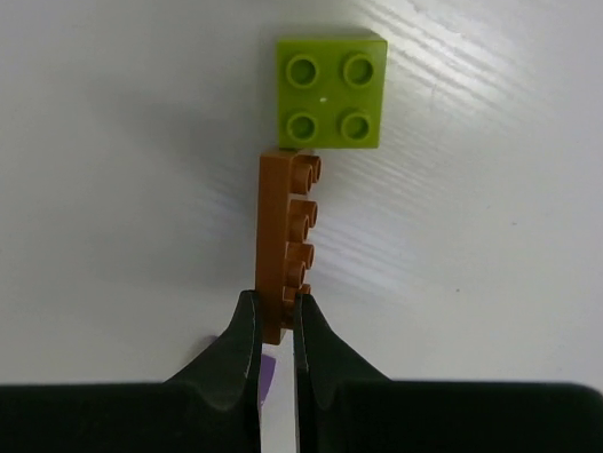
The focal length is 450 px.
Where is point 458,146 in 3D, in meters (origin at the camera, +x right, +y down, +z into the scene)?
(0.054, -0.028, 0.158)

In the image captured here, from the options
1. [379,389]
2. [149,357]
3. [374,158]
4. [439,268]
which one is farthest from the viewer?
[149,357]

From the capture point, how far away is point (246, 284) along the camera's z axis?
0.186m

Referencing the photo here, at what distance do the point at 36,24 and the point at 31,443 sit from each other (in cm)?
14.8

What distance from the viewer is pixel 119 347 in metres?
0.202

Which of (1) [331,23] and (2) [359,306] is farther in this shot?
(2) [359,306]

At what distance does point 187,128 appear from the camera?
0.507 ft

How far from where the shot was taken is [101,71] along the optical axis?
14.5 centimetres

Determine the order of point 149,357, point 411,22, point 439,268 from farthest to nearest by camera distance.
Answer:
1. point 149,357
2. point 439,268
3. point 411,22

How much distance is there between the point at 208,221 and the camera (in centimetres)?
17.2

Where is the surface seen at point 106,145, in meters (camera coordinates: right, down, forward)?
(-0.069, -0.029, 0.157)

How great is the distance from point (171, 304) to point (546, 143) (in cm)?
15.7

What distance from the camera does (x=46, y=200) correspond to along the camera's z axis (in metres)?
0.167

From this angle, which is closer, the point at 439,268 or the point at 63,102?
the point at 63,102

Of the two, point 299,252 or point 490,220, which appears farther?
point 490,220

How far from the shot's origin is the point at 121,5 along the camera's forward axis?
136 millimetres

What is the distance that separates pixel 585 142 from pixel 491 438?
0.158 meters

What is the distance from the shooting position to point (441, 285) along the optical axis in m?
0.186

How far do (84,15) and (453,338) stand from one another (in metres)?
0.187

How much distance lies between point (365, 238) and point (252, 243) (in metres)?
0.044

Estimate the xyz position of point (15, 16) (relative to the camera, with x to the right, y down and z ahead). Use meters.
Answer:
(-0.089, -0.066, 0.137)

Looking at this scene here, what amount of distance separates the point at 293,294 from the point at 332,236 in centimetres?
3.8

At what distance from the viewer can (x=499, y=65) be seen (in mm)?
145
